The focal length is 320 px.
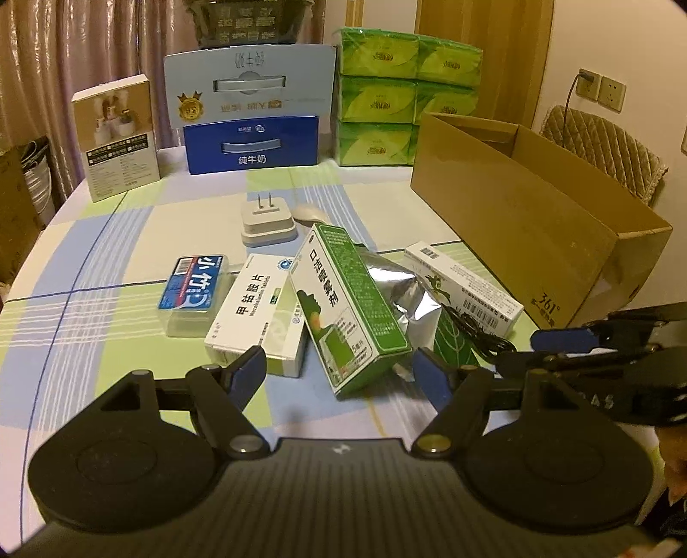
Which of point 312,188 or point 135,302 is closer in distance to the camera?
point 135,302

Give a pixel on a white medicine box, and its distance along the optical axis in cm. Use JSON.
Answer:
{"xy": [258, 313], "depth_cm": 24.3}

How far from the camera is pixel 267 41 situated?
39.1 centimetres

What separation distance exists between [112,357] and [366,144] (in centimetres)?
48.6

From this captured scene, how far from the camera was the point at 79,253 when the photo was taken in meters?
0.314

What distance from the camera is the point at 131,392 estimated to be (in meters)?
0.077

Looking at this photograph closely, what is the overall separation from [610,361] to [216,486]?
168 millimetres

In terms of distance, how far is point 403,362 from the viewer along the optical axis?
200 millimetres

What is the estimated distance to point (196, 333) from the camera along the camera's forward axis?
0.246 metres

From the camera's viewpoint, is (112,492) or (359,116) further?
(359,116)

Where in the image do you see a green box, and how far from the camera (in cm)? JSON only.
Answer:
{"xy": [348, 309], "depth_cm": 20.0}

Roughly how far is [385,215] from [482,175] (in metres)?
0.143

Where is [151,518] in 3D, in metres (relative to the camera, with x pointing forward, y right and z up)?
(0.034, -0.032, -0.041)

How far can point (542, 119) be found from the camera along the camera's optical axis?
31.47 inches

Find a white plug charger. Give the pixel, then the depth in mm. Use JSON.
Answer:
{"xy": [269, 219], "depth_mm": 344}

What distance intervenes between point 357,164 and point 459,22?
20.07 inches

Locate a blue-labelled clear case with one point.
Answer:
(193, 292)

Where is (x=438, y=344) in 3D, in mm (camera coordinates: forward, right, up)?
(210, 67, -49)

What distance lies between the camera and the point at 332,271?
0.216 m

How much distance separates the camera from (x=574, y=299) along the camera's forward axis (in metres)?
0.228

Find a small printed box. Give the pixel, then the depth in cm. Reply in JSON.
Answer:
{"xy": [118, 137], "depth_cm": 37.8}

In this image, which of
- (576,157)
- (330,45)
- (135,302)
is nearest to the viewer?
(135,302)
